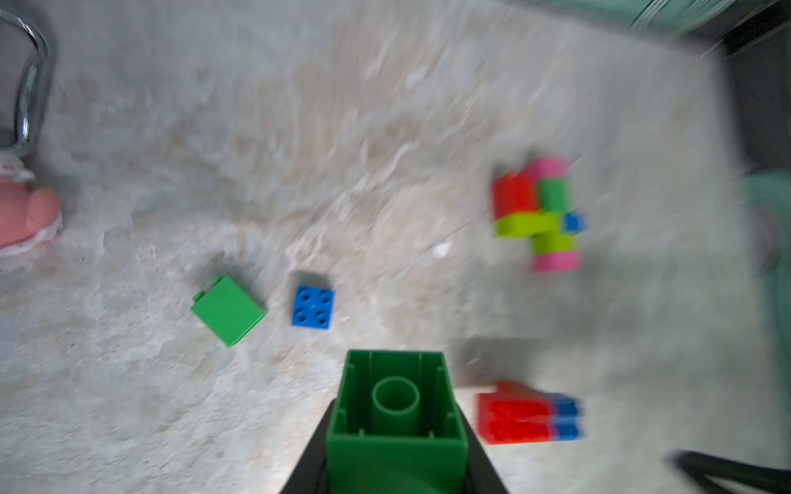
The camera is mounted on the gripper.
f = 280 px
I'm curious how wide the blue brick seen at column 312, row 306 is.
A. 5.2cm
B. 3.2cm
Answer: B
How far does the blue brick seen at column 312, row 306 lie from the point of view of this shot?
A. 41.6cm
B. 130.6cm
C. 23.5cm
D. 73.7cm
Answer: C
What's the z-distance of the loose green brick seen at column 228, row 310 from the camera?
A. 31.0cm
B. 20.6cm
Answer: B
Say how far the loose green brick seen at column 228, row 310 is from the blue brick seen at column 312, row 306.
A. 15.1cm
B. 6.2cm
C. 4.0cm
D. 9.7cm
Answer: B
